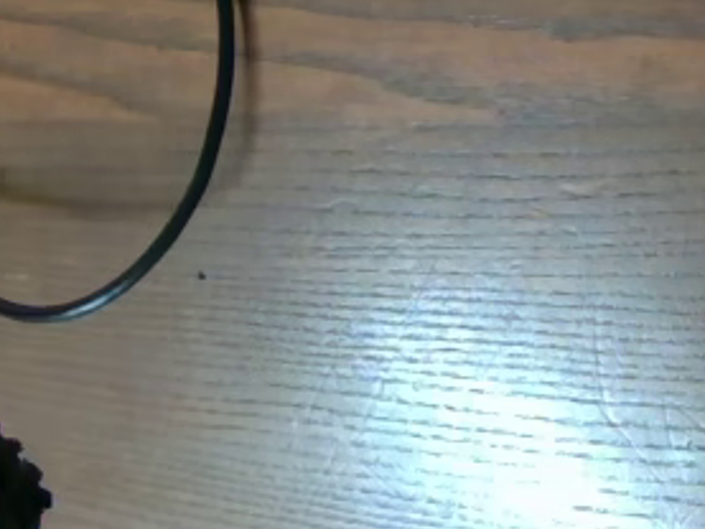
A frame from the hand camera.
Out of the spot at pixel (34,441) and the spot at pixel (197,100), closest to the camera is the spot at pixel (197,100).
Behind the spot at pixel (281,57), at a greater camera distance, sits the spot at pixel (159,370), by 0.049 m.
Measured from the camera, the spot at pixel (113,352) is 0.278 m away.
From the lens, the spot at pixel (599,425) is about 0.225 m away.
The range from the camera to the spot at pixel (311,293) is 0.244 m.
Taking depth into account, the spot at pixel (159,370) and the spot at pixel (599,425) are 0.138 m apart.
